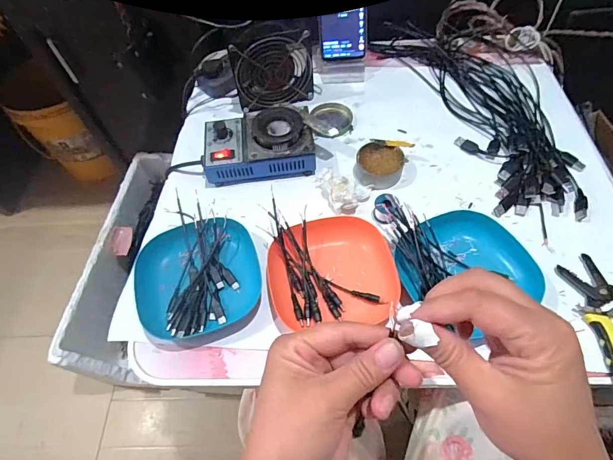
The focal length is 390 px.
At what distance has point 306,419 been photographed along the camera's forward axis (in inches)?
8.46

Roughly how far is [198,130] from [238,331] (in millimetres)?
330

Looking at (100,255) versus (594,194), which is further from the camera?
(100,255)

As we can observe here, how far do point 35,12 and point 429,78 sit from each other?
69.5cm

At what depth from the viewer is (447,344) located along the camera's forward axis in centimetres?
21.9

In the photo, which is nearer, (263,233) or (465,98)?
(263,233)

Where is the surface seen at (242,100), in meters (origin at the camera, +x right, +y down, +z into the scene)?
(-0.099, -0.202, 0.603)

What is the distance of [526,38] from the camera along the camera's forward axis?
0.626 m

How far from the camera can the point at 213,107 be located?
62.6cm

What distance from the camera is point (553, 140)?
0.542 metres

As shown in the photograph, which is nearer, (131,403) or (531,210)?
(531,210)

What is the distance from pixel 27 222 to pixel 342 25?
1139mm

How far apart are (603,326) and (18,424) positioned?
1.114 metres

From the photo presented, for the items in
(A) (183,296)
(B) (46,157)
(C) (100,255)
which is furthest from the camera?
(B) (46,157)

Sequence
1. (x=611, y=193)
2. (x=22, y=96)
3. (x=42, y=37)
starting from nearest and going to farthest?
1. (x=611, y=193)
2. (x=42, y=37)
3. (x=22, y=96)

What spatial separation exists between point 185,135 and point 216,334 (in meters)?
0.324

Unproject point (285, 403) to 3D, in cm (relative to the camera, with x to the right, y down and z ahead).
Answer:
(-1.2, 10.1, 22.3)

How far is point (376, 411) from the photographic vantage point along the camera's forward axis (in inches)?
8.96

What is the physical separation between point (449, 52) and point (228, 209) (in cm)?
45.6

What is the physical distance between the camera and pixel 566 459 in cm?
19.6

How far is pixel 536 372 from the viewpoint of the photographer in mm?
197

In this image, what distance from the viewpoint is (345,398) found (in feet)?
0.733

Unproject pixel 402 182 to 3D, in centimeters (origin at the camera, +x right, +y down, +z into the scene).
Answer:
(13.1, -6.4, 52.5)
